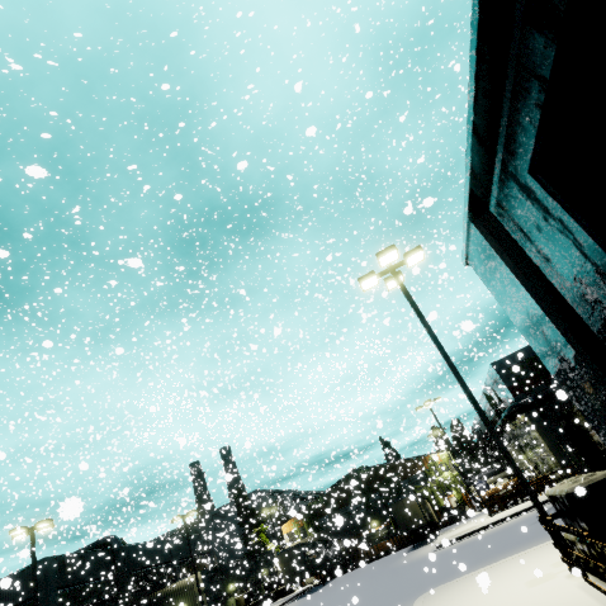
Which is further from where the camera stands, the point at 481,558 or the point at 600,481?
the point at 481,558

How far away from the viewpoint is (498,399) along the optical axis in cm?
4146

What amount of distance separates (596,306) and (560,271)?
434 mm

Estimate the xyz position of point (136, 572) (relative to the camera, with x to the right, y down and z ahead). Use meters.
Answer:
(-16.40, 26.61, 37.95)

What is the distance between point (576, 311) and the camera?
3758 millimetres

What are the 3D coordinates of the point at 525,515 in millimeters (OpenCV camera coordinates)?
(14308, 13748, 25247)

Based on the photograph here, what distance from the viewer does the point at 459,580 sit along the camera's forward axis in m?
13.4

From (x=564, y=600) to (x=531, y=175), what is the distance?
28.9ft

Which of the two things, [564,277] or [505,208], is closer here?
[564,277]

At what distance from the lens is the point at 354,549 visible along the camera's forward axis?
48921mm

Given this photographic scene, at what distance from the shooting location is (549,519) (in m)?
8.61

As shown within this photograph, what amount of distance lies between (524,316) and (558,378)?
2.47 feet

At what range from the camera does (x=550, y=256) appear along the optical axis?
3732 millimetres

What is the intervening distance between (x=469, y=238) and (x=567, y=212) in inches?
67.0

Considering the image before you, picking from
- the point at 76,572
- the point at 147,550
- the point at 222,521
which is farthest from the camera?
the point at 222,521

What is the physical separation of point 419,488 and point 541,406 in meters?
21.9

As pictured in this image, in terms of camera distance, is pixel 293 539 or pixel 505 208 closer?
pixel 505 208

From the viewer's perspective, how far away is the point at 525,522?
72.3 ft

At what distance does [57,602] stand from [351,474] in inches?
1357

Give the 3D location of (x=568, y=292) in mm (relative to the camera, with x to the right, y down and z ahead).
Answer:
(2418, -80, 3727)

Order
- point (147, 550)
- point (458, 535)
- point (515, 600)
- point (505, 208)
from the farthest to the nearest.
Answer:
point (147, 550)
point (458, 535)
point (515, 600)
point (505, 208)

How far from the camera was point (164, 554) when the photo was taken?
4245 cm

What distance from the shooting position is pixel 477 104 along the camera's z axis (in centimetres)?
323
